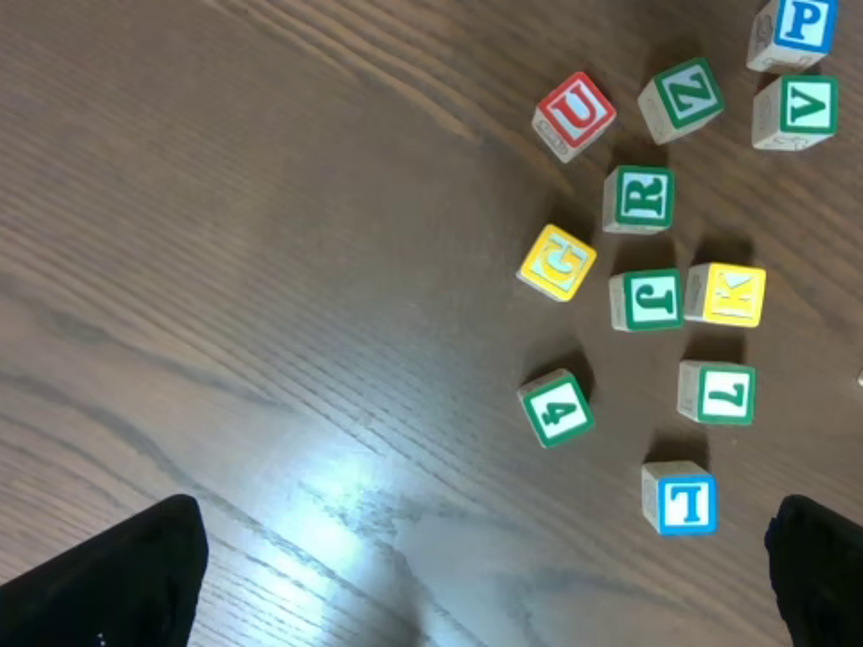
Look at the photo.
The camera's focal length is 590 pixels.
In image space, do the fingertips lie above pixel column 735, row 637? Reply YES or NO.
YES.
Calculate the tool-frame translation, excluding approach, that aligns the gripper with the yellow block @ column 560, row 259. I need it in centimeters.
4.0 centimeters right, 3.0 centimeters down.
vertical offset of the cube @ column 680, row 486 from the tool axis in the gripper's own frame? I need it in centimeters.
13.6 centimeters down.
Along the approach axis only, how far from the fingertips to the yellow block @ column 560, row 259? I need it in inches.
8.3 inches.
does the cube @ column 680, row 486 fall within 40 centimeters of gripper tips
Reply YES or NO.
YES.
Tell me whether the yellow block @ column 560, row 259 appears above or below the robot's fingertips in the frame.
Above.
